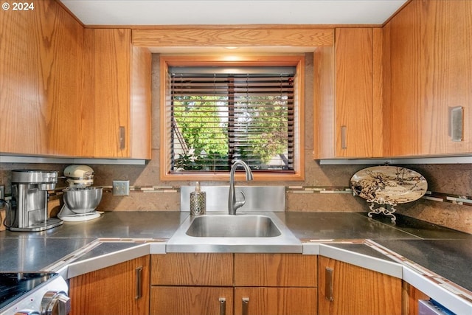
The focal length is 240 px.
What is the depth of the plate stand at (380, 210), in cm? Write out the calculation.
Edges: (367, 214), (396, 218)
True span ≈ 19.0 cm
Apparent span = √((396 − 367)² + (218 − 214)²) = 29 px
Depth = focal length × true span ÷ apparent span = 240 × 19.0 ÷ 29 = 157.2 cm
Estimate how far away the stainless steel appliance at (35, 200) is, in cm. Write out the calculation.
Edges: (33, 169), (33, 231)
True span ≈ 31.7 cm
Apparent span = 231 − 169 = 62 px
Depth = focal length × true span ÷ apparent span = 240 × 31.7 ÷ 62 = 122.7 cm
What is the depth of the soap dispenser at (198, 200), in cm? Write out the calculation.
Edges: (197, 181), (197, 215)
True span ≈ 22.6 cm
Apparent span = 215 − 181 = 34 px
Depth = focal length × true span ÷ apparent span = 240 × 22.6 ÷ 34 = 159.5 cm
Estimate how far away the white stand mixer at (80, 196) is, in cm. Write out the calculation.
Edges: (80, 164), (80, 221)
True span ≈ 34.8 cm
Apparent span = 221 − 164 = 57 px
Depth = focal length × true span ÷ apparent span = 240 × 34.8 ÷ 57 = 146.5 cm
